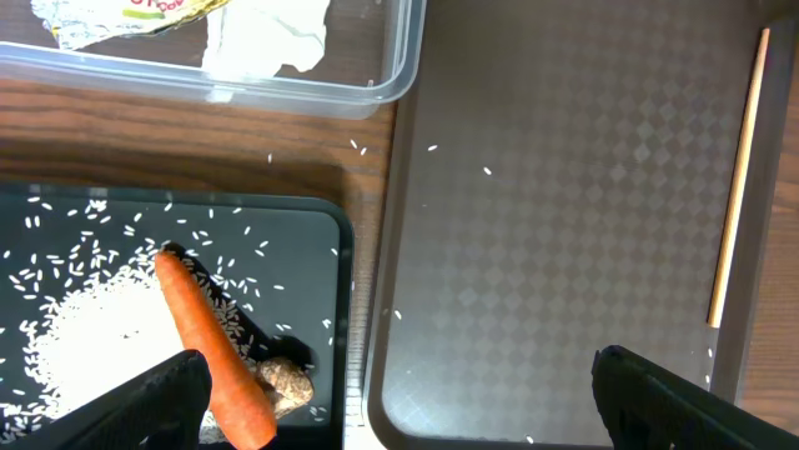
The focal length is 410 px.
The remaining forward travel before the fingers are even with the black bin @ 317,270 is 17.4 cm.
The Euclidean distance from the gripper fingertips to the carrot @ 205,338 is 20.2 cm.
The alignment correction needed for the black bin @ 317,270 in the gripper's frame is 6.0 cm to the left and 8.4 cm down.
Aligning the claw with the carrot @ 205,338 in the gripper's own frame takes 12.3 cm to the left and 10.2 cm down.
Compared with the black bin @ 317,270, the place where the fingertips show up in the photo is lower.
